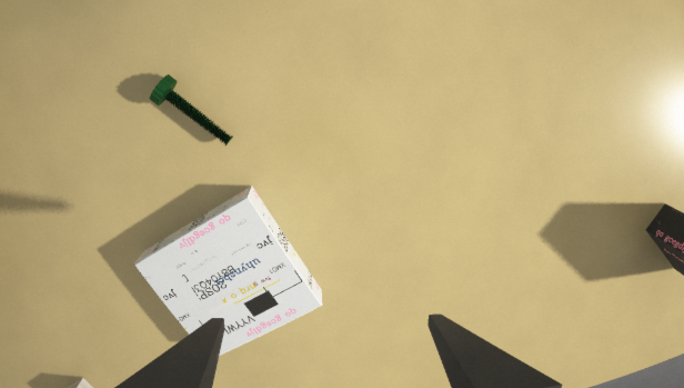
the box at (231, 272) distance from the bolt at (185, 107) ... 107 millimetres
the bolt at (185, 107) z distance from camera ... 263 millimetres
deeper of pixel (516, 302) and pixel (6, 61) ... pixel (516, 302)
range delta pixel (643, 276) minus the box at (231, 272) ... 56 millimetres
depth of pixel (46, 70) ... 258 millimetres
